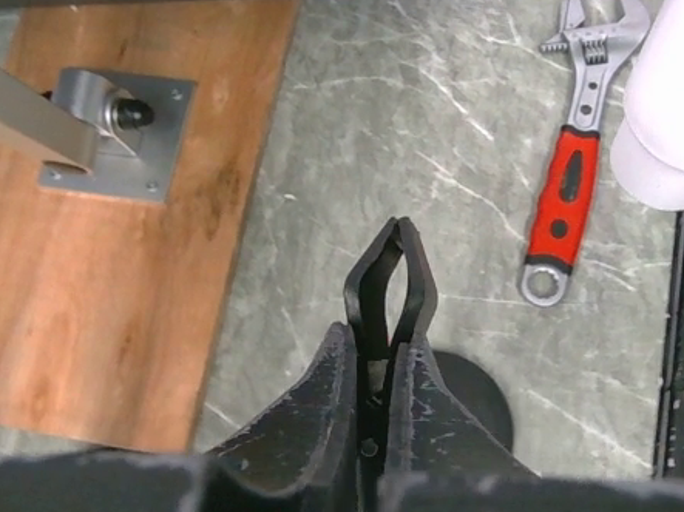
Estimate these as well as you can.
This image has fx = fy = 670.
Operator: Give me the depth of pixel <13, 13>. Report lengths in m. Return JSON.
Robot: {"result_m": 0.575}
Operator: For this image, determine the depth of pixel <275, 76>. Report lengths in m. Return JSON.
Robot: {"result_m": 0.519}
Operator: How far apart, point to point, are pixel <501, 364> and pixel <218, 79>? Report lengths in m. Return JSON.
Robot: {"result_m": 0.300}
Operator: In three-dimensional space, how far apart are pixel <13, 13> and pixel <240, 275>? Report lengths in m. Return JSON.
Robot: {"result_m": 0.300}
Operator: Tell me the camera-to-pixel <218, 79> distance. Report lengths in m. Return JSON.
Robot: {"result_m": 0.523}
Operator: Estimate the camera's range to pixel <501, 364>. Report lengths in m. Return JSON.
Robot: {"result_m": 0.446}
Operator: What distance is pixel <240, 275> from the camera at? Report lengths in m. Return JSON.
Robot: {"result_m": 0.491}
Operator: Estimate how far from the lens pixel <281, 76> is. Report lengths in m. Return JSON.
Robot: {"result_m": 0.525}
